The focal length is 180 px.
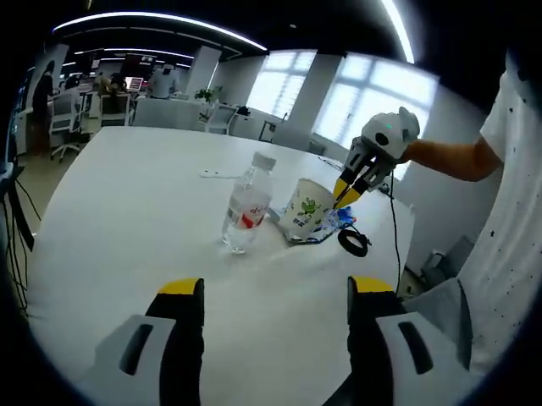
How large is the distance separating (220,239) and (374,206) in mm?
932

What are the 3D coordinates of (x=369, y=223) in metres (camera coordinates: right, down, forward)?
(0.389, 0.096, 0.668)

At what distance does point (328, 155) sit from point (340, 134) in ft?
1.301

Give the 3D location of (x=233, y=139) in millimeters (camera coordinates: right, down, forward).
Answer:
(-267, -377, 1037)

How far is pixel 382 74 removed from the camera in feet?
6.251

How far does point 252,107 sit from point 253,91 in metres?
0.492

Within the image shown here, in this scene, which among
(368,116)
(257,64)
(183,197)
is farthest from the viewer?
(257,64)

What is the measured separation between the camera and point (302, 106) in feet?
9.860

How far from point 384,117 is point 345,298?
32.3cm

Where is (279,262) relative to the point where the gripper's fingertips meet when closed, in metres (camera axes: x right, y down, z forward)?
(0.007, 0.066, 0.197)

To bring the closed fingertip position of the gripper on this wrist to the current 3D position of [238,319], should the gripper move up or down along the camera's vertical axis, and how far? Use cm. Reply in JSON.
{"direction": "down", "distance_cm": 10.8}

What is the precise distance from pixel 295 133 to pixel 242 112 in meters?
2.034

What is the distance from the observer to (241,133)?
3345 millimetres

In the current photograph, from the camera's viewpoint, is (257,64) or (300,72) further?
(257,64)

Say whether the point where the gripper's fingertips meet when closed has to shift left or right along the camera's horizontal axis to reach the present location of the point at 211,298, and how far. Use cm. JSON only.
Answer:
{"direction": "left", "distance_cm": 8.8}

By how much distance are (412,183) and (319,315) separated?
2.444 meters

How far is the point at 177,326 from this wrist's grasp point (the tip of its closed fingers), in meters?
0.081

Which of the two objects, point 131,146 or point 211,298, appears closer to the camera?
point 211,298

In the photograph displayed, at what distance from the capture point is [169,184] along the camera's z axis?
39.4 cm

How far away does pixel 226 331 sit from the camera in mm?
172

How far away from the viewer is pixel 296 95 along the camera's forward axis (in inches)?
123.46

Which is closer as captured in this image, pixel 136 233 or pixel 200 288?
pixel 200 288

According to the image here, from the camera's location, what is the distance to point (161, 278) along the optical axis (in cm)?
19.5

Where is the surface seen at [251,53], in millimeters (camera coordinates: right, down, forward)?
(-723, -4345, 3896)

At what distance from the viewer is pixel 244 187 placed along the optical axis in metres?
0.251

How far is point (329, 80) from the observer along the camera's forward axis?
2544 millimetres

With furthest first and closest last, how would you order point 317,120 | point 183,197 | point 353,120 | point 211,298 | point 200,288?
point 317,120, point 353,120, point 183,197, point 211,298, point 200,288
